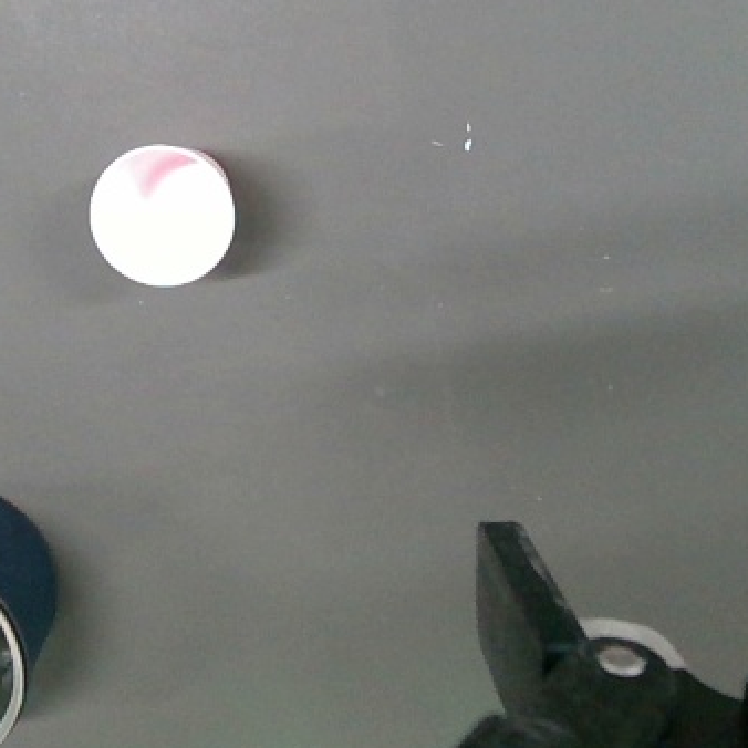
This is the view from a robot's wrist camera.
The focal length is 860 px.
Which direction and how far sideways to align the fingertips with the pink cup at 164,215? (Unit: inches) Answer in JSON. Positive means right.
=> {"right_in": -2.3}
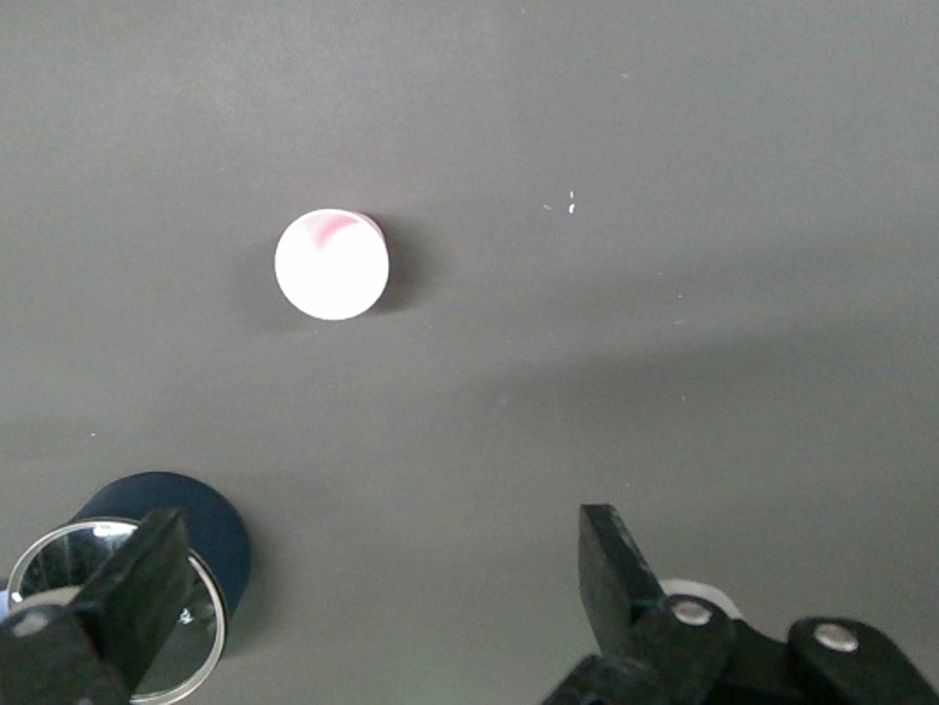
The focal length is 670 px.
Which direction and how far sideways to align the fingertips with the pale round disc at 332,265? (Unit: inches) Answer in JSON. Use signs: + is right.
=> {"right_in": -2.4}
